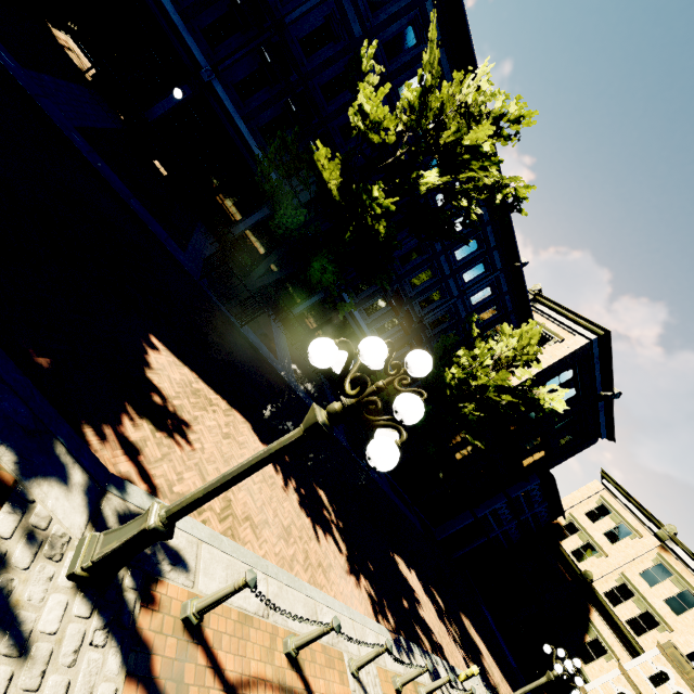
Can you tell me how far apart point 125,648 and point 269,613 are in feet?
7.98

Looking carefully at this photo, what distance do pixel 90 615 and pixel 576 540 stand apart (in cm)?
3592

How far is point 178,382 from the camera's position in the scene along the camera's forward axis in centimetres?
661

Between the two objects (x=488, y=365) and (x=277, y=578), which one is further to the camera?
(x=488, y=365)

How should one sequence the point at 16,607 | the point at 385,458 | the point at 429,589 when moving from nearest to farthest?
the point at 385,458, the point at 16,607, the point at 429,589

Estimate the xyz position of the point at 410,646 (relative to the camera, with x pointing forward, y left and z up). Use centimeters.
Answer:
(918, -168, -793)

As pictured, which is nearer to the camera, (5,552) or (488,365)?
(5,552)

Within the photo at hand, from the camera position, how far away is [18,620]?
2.59 metres

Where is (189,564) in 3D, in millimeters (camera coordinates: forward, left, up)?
(4273, 1943, -2678)

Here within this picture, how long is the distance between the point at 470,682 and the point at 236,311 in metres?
15.5

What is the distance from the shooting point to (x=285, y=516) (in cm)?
742

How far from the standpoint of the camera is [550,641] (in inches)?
997

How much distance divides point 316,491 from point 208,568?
546cm

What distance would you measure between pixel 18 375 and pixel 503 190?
43.8 feet

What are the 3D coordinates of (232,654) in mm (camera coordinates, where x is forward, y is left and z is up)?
(4152, 1369, -3679)

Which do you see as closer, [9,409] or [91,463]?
[9,409]

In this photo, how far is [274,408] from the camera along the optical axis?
1056cm

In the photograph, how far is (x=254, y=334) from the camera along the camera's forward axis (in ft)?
41.0

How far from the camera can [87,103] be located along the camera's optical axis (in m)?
10.3

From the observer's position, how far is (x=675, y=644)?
72.0 feet

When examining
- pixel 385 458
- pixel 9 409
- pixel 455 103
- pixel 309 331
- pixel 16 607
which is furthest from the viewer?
pixel 309 331

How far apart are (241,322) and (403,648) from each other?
1022cm

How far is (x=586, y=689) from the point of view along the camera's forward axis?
22547 mm
